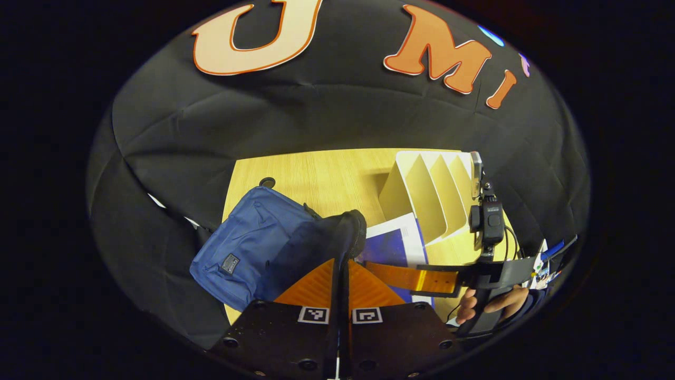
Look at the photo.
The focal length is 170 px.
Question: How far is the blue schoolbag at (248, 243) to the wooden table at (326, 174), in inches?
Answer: around 13.8 in

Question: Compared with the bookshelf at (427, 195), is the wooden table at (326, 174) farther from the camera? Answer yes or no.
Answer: yes

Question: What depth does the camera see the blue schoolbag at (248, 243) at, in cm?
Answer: around 28.5 cm

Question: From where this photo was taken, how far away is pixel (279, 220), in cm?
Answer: around 32.4 cm

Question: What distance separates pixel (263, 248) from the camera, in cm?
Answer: around 29.0 cm

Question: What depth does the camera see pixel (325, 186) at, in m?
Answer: around 0.526 m

